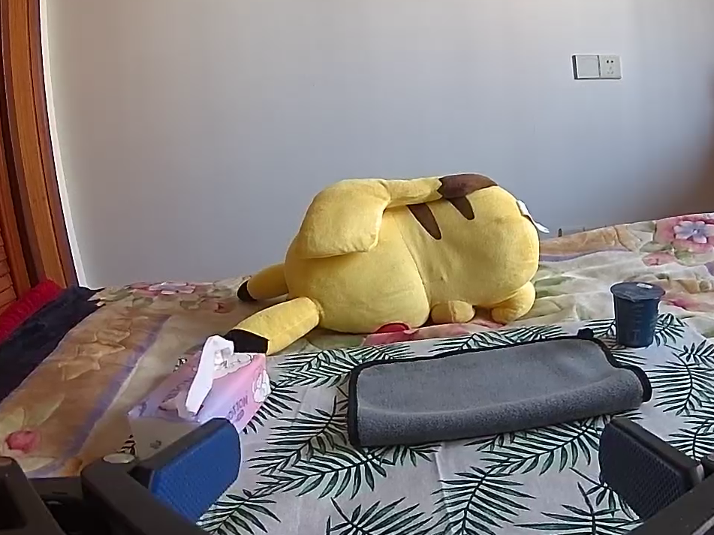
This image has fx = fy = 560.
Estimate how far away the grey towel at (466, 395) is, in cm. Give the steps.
Real size ≈ 28.6 cm
Opposite edges: (347, 412), (641, 371)
Size in the image = √((641 - 347)² + (412 - 371)²) = 297 px
Distance = focal length · real size / size in the image = 560 · 28.6 / 297 = 53.9 cm
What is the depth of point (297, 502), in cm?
41.1
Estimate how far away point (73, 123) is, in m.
1.629
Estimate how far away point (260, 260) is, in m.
1.840
